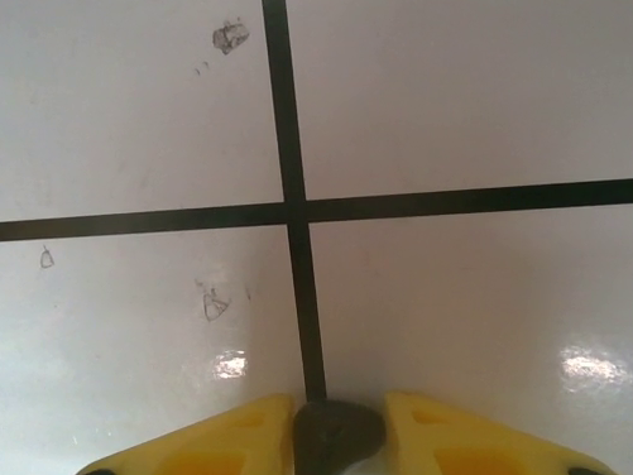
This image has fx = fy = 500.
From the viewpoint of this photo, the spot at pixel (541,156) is 8 centimetres away.
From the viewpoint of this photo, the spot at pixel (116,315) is 10 centimetres away.
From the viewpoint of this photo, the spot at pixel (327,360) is 9 centimetres away.
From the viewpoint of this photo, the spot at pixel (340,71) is 8 centimetres away.
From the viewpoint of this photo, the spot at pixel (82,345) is 10 centimetres away.
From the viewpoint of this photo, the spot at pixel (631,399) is 8 centimetres away.
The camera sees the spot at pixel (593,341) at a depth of 8 centimetres.
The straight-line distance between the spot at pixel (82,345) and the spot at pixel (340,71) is 7 centimetres.
